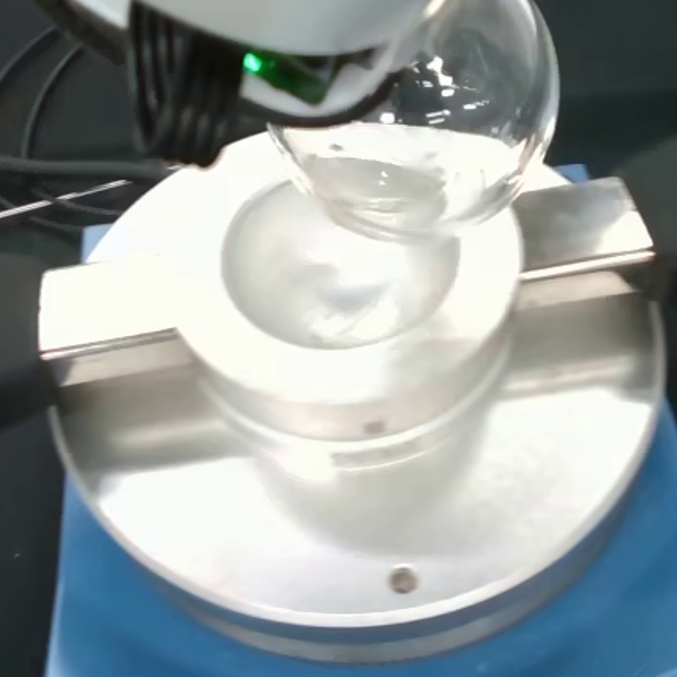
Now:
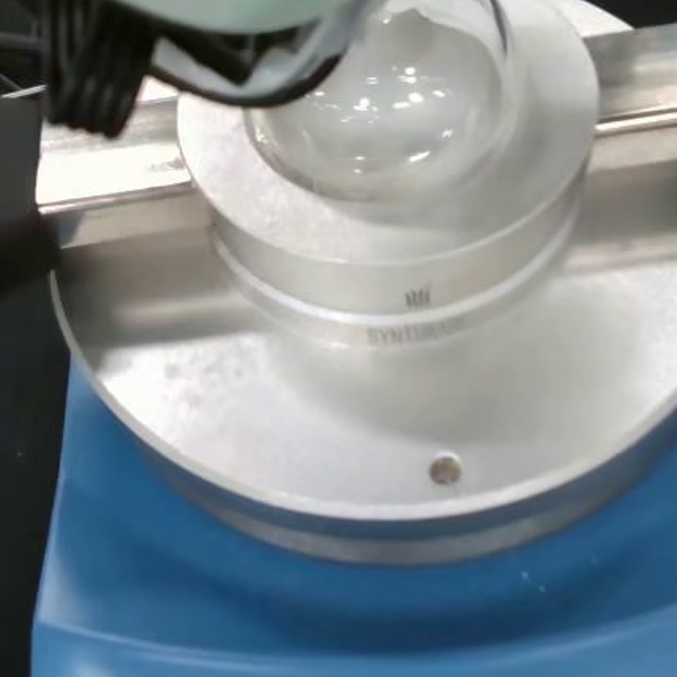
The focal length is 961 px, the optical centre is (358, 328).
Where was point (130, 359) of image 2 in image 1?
[122, 481]
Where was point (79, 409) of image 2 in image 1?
[75, 525]
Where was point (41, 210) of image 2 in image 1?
[44, 356]
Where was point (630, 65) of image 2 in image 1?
[550, 219]
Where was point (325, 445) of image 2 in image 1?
[297, 559]
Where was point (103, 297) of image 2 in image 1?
[97, 426]
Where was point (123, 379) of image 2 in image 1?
[116, 500]
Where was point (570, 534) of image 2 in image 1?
[517, 627]
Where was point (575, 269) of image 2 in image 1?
[511, 393]
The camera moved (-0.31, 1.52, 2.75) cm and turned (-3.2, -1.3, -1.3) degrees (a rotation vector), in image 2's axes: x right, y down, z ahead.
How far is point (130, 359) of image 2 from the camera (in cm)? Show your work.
Match in image 1: (122, 481)
Lens distortion: small
Without the rotation = (122, 481) rotated by (3.2, 1.3, 1.3) degrees = (144, 421)
Disparity in y = 421 - 359 = 62 px
Pixels from centre = 421 - 328 = 93 px
Depth = (focal length × move down - pixels from centre × move ahead) / disparity = (961 × 1.52 - 93 × 2.75) / 62 = (1460.72 - 255.75) / 62 = 1204.97 / 62 = 19.4 cm
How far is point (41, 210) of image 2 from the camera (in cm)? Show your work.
Match in image 1: (44, 356)
Lens distortion: small
Without the rotation = (44, 356) rotated by (3.2, 1.3, 1.3) degrees = (68, 295)
Disparity in y = 295 - 210 = 85 px
Pixels from centre = 295 - 328 = -33 px
Depth = (focal length × move down - pixels from centre × move ahead) / disparity = (961 × 1.52 - (-33) × 2.75) / 85 = (1460.72 - (-90.75)) / 85 = 1551.47 / 85 = 18.3 cm
